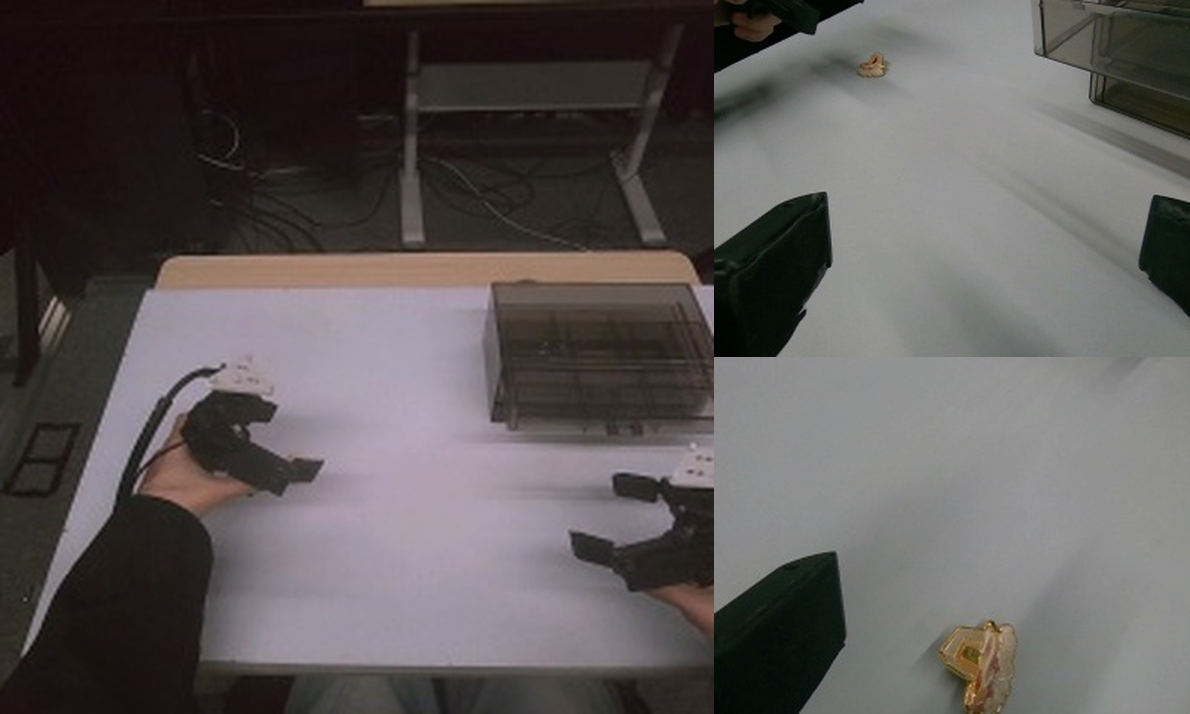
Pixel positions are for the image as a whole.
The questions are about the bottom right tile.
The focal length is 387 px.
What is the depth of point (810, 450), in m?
0.199
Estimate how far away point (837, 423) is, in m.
0.209
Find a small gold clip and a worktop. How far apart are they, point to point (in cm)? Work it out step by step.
Small gold clip: at (981, 672), depth: about 15.0 cm
Worktop: at (976, 460), depth: about 20.8 cm
Gap across the image: about 9.4 cm
Depth gap = 20.8 - 15.0 = 5.8 cm
Total distance = sqrt(gap across the image^2 + depth gap^2) = sqrt(9.4^2 + 5.8^2) = 11.0 cm
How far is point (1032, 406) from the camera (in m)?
0.233
